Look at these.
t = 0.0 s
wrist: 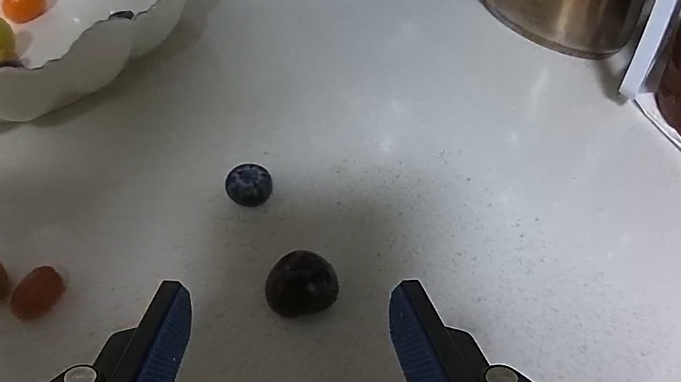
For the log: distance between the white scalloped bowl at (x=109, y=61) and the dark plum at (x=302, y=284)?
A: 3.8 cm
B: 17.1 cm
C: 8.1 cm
B
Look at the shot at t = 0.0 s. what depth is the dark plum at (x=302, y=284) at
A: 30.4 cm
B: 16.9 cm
B
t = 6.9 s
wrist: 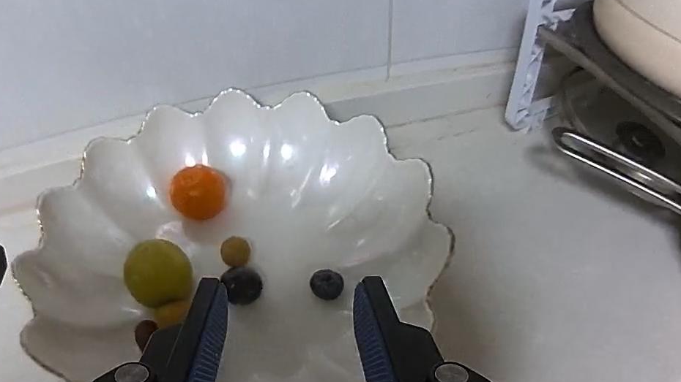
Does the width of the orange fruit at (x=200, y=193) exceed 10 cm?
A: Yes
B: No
B
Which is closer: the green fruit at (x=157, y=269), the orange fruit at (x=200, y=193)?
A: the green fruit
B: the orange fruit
A
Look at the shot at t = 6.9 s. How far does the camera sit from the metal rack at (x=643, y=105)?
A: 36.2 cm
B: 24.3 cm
B
